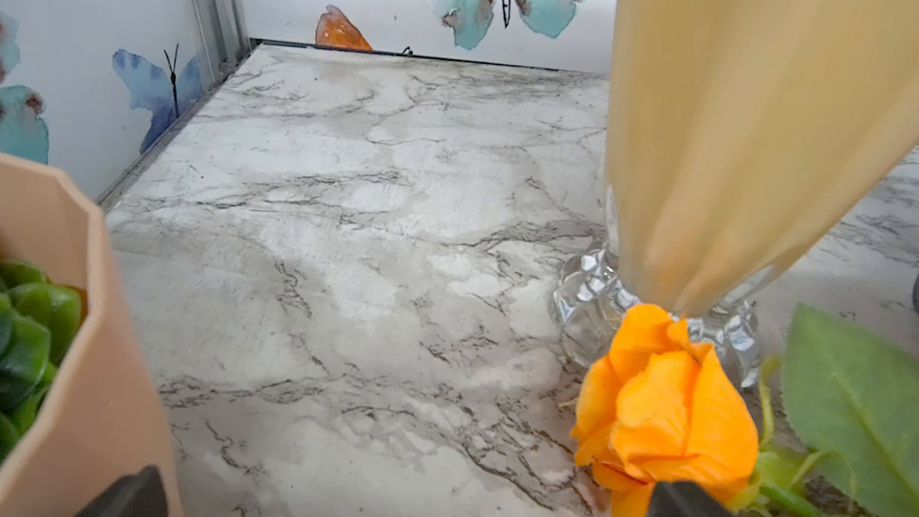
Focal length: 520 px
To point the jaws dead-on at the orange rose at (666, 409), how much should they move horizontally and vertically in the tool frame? 8.4 cm to the right and 4.2 cm down.
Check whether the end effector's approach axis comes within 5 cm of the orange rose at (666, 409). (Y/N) N.
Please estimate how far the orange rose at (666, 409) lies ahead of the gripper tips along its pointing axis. About 6.0 cm.
